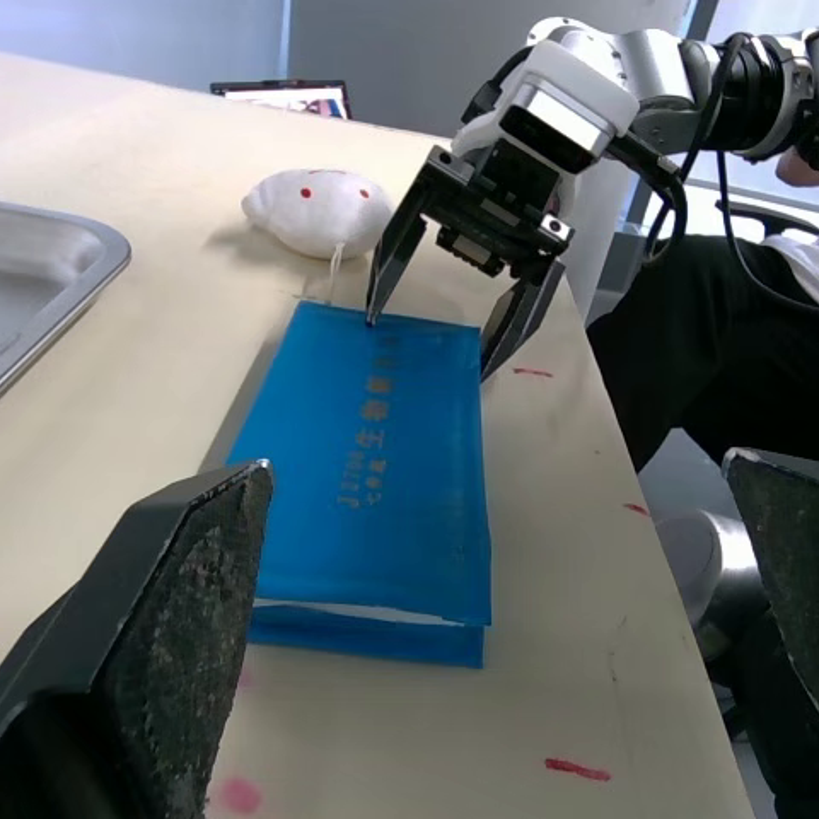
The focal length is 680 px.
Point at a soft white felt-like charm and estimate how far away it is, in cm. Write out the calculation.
Location: (331, 214)
Opposite edges: (289, 247), (349, 172)
Apparent size = √((349 − 289)² + (247 − 172)²) = 96 px
Actual size ≈ 5.6 cm
Distance = focal length × actual size ÷ apparent size = 680 × 5.6 ÷ 96 = 39.7 cm
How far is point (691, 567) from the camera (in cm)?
39.0
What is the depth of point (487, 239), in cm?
32.1
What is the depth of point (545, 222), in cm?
30.4
